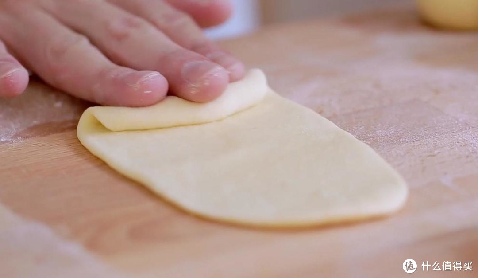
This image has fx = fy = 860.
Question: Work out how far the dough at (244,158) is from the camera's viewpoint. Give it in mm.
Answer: 294 millimetres.

